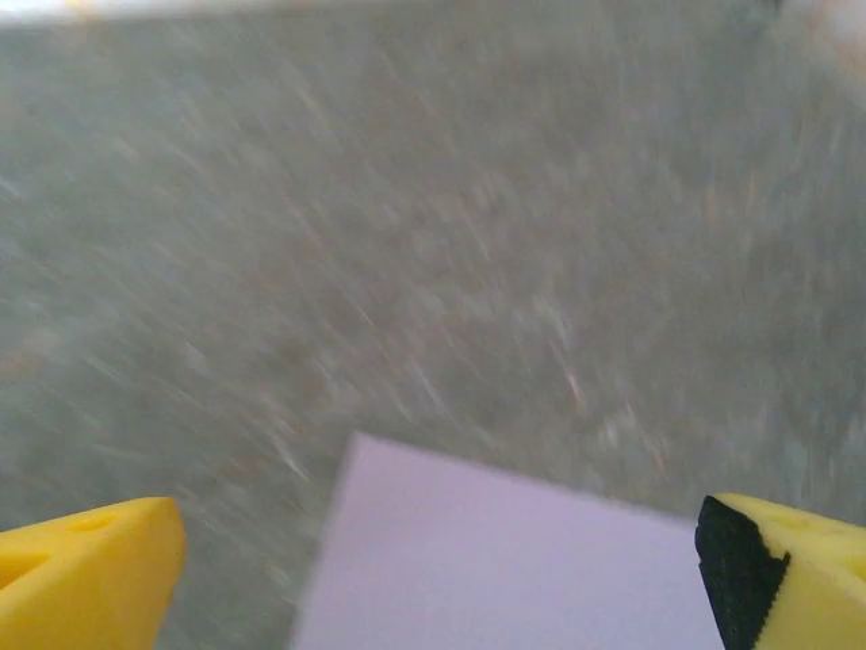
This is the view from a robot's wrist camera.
* **the partly lilac paper near (449, 554) lateral displacement from the jaws:** right 0.7 cm
* **fingertip advance needed to reach the partly lilac paper near (449, 554):** 8.3 cm
* **Image vertical correction to aim the gripper at the partly lilac paper near (449, 554):** down
